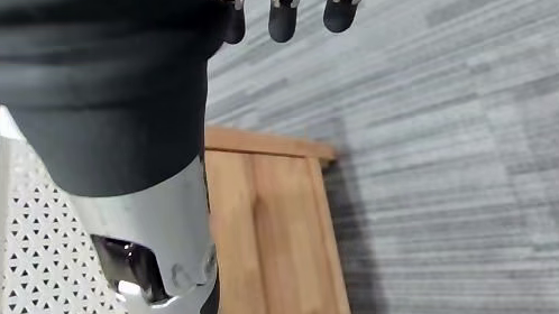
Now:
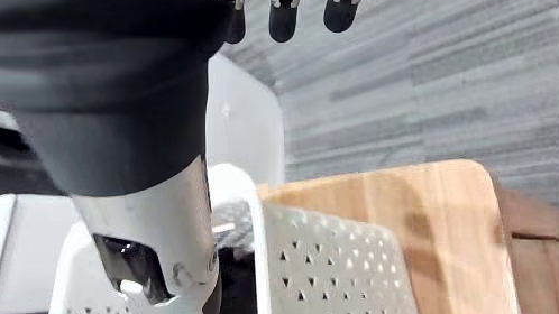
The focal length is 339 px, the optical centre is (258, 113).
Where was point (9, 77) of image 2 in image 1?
on the gripper
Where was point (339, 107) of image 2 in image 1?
hidden
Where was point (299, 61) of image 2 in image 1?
hidden
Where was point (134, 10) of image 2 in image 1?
on the gripper
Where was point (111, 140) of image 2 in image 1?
on the gripper
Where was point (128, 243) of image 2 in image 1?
on the gripper
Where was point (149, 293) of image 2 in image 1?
on the gripper
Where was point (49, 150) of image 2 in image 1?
on the gripper
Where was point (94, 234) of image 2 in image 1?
on the gripper
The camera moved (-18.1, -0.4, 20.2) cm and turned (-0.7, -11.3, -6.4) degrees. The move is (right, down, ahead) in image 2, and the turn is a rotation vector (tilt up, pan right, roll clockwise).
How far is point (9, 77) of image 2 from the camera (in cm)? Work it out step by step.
In image 1: it moves with the camera, so can't triangulate
Estimated depth ≈ 4.8 cm
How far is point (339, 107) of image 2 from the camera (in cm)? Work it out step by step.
In image 1: hidden, so can't triangulate
Estimated depth ≈ 87.5 cm
